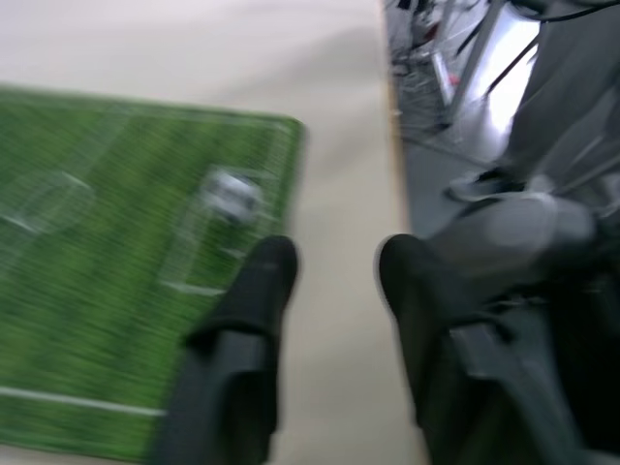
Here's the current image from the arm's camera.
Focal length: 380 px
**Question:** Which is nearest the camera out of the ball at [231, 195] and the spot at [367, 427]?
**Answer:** The spot at [367, 427] is in front.

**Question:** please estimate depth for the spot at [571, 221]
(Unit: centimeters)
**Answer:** Close to 35.5 cm.

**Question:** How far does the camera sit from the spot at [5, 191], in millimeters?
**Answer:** I'd say 175 mm.

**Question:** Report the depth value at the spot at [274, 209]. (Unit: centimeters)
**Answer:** That's 17.4 cm.

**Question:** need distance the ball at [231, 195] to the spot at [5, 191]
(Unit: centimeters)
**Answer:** The distance is about 10.5 cm.

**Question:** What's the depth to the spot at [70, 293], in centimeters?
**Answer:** 14.4 cm.

